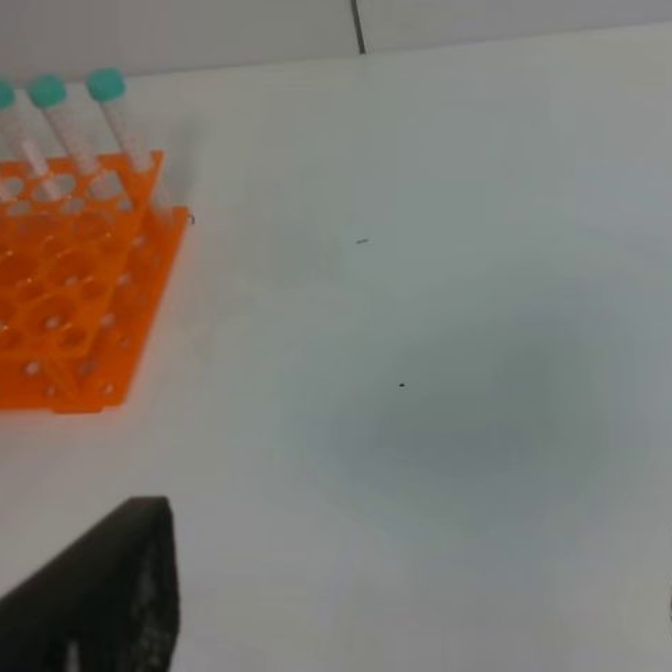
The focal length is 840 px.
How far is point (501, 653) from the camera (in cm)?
36.4
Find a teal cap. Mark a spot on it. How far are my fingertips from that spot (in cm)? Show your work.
Where the fingertips would meet: at (426, 557), depth ≈ 12.0 cm
Teal cap: at (105, 83), depth ≈ 49.5 cm
Forward = object depth - fingertip depth = 49.5 - 12.0 = 37.5 cm
Right of the fingertips ≈ -17.2 cm
Down from the fingertips ≈ -18.1 cm
Total distance = √(forward² + right² + down²) = √(37.5² + (-17.2)² + (-18.1)²) = 45.1 cm
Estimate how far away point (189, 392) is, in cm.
48.6
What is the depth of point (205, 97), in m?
0.69
